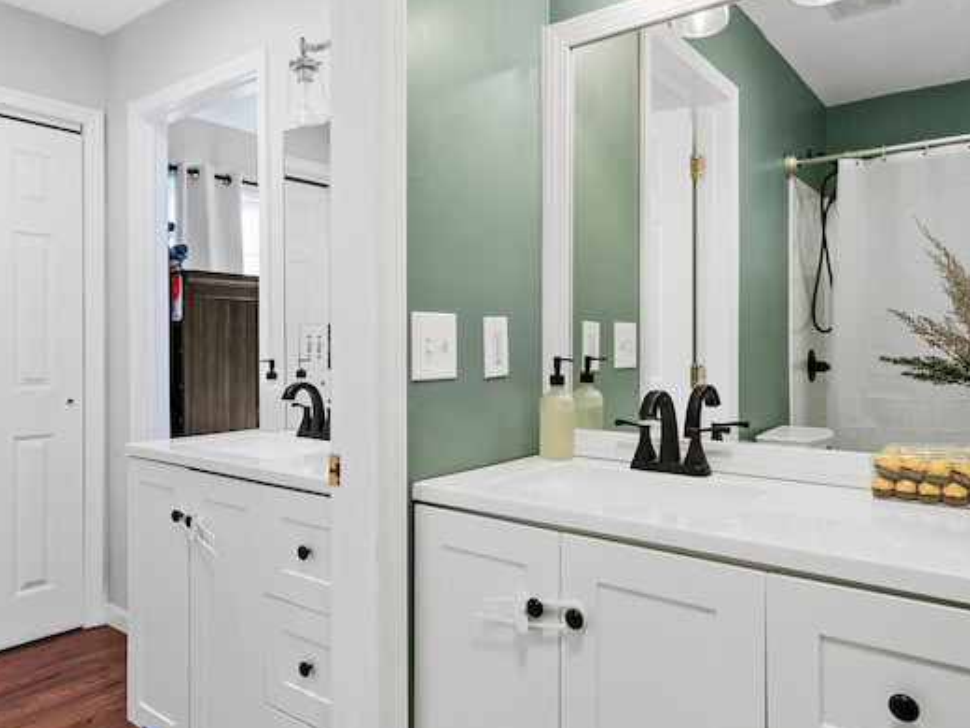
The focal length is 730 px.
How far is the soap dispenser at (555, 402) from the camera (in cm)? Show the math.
Edge pixels: (557, 355), (557, 461)
Actual span ≈ 22.4 cm
Apparent span = 461 - 355 = 106 px
Depth = focal length * actual span / apparent span = 730 * 22.4 / 106 = 154.3 cm
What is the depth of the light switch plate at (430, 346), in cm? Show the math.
Edge pixels: (433, 312), (433, 381)
Actual span ≈ 12.6 cm
Apparent span = 381 - 312 = 69 px
Depth = focal length * actual span / apparent span = 730 * 12.6 / 69 = 133.3 cm
